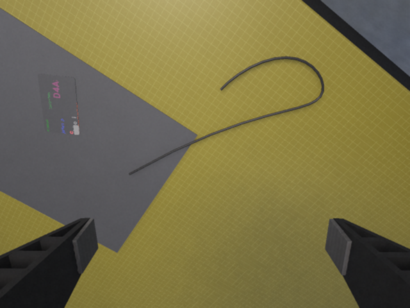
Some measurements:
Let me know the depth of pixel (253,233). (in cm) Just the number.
46.4
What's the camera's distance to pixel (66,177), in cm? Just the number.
44.0
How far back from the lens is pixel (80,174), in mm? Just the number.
436
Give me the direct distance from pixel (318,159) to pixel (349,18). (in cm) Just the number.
70.9
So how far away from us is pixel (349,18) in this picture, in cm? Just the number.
86.8
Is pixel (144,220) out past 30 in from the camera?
no
